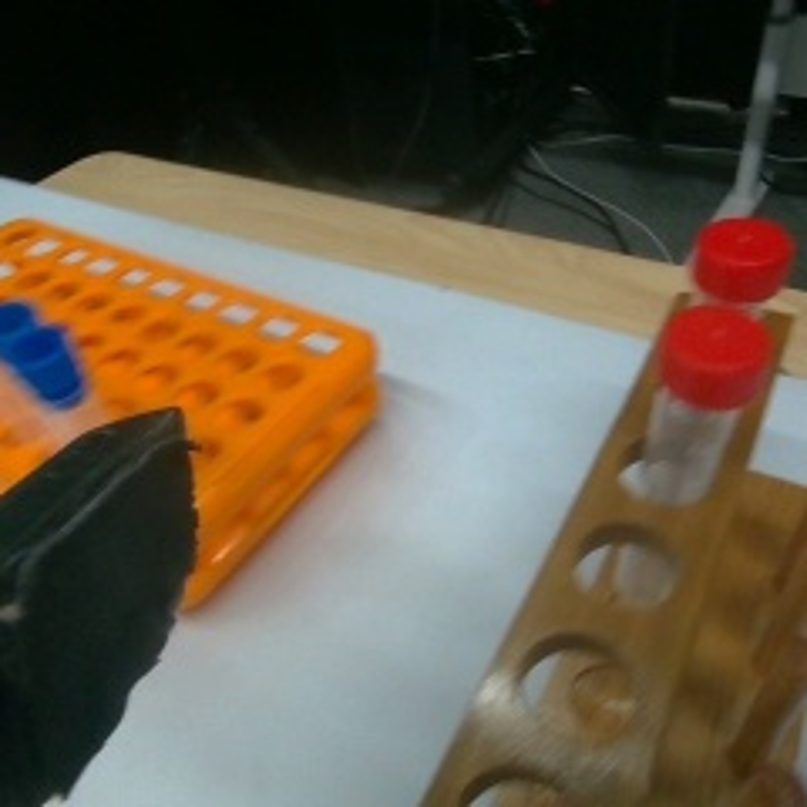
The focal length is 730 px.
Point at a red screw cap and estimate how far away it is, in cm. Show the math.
Location: (714, 368)
Edges: (660, 358), (768, 358)
Apparent size = 768 - 660 = 108 px
Physical size ~ 1.9 cm
Depth = focal length * physical size / apparent size = 730 * 1.9 / 108 = 12.8 cm
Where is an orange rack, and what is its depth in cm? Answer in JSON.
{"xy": [189, 344], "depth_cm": 29.9}
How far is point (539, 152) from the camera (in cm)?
192.6
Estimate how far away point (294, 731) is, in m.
0.224
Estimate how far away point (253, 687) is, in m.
0.236
